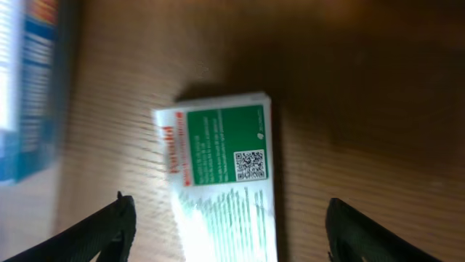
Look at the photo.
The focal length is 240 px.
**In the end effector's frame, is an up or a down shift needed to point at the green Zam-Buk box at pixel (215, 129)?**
You'd move up.

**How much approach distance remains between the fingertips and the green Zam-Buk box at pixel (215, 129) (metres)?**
0.021 metres in the pointing direction.

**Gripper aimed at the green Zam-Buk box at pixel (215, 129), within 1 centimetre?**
no

